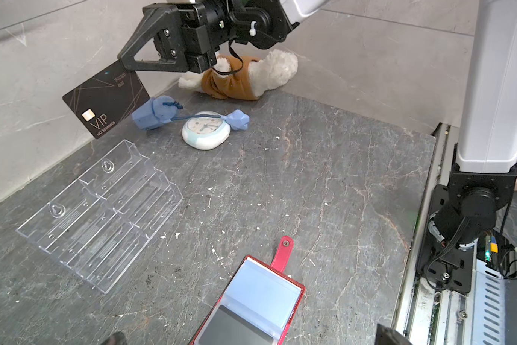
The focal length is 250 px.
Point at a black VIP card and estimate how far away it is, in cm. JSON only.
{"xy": [105, 99], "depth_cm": 29.7}
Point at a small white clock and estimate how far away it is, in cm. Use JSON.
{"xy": [205, 132], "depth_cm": 56.6}
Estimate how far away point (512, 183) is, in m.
0.309
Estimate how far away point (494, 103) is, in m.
0.272
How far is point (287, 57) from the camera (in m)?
0.586
